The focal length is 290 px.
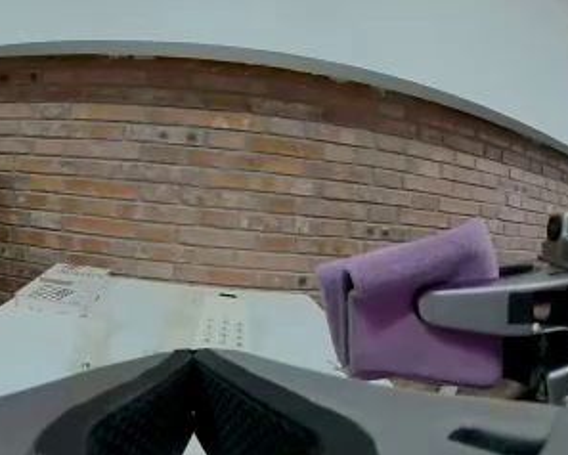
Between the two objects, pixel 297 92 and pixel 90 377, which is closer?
pixel 90 377

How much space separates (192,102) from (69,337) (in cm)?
70.4

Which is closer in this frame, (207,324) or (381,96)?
(207,324)

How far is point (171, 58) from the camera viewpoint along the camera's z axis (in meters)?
0.740

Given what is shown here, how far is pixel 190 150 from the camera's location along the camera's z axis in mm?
797

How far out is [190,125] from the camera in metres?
0.787

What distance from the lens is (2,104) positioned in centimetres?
58.3

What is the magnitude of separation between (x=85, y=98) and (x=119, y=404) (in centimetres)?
92.9

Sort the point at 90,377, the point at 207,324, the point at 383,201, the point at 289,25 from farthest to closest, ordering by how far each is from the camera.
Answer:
the point at 383,201
the point at 289,25
the point at 207,324
the point at 90,377

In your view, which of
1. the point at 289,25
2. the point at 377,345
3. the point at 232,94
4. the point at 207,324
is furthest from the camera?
the point at 232,94

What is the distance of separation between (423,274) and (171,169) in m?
0.747

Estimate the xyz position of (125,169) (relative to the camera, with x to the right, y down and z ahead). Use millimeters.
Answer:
(-456, -173, 745)

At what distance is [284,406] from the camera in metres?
0.069

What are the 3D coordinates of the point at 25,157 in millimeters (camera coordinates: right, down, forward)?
(-778, -218, 637)

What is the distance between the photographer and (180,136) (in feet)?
2.568

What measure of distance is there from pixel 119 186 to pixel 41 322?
0.452 metres

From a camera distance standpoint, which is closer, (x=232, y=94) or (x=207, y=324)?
(x=207, y=324)

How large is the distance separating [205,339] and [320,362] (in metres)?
0.228

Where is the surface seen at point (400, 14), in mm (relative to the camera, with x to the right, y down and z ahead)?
(402, -635, 792)

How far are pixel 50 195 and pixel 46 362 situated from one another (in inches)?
22.64

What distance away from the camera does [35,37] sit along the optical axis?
1.600 feet

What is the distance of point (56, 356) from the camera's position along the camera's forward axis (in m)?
0.364

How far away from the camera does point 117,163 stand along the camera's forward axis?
73.5cm
